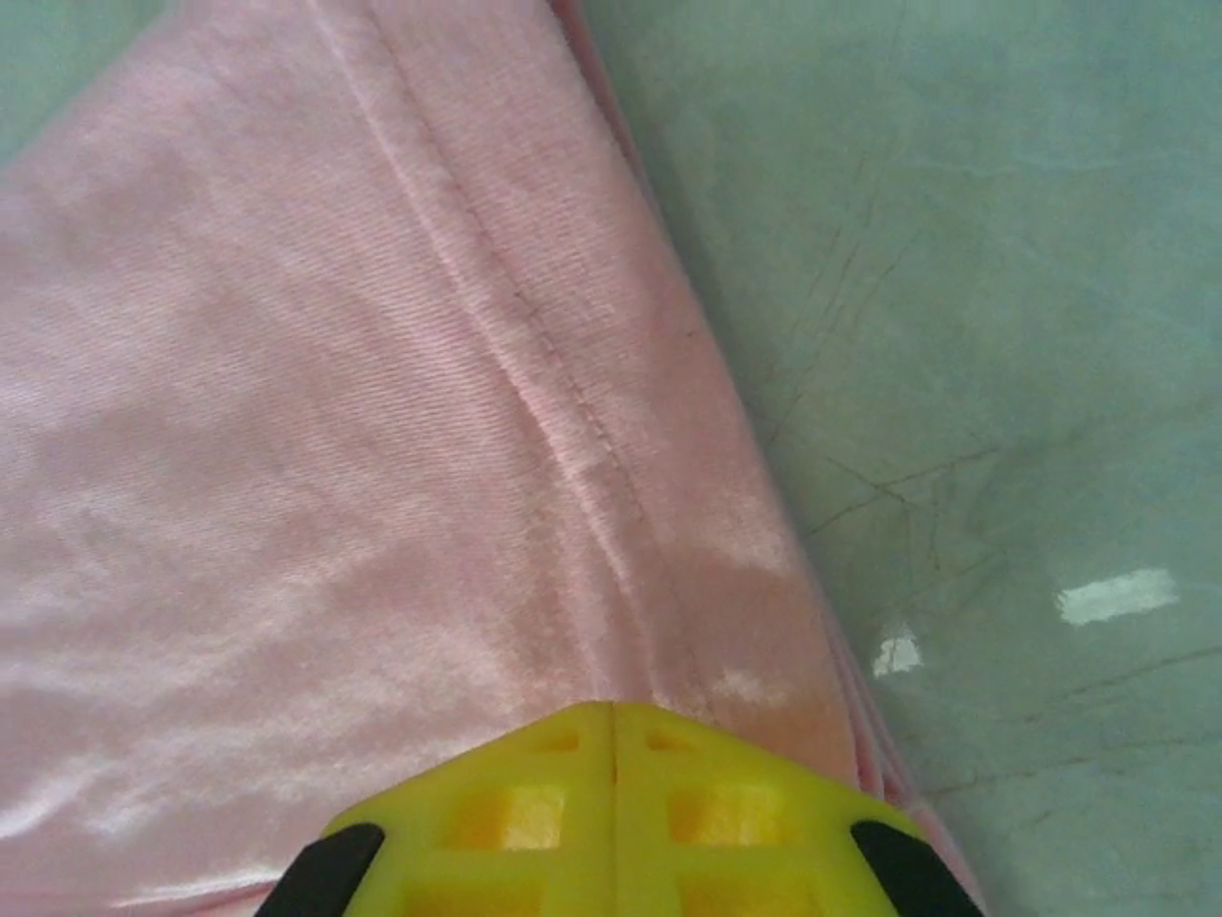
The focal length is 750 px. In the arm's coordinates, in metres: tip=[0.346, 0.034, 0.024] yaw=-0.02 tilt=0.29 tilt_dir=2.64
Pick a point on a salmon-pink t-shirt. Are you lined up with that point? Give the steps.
Salmon-pink t-shirt: at (289, 480)
Going straight down, the gripper lands at: (627, 708)
Offset right in the image ≈ -0.049 m
Offset up in the image ≈ 0.028 m
Image right, in the arm's axes = (cos(yaw), sin(yaw)) = (cos(-0.02), sin(-0.02)) = (1.000, -0.020)
Image up, in the arm's axes = (-sin(yaw), cos(yaw)) = (0.020, 1.000)
Move = offset right × image right + offset up × image up = -0.049 × (1.000, -0.020) + 0.028 × (0.020, 1.000) = (-0.048, 0.029) m
New position = tip + move = (0.346, 0.034) + (-0.048, 0.029) = (0.298, 0.063) m
Length of the move = √((-0.048)² + 0.029²) = 0.056 m
Lined up (within 0.02 m)? 0.056 ≥ 0.02, so no
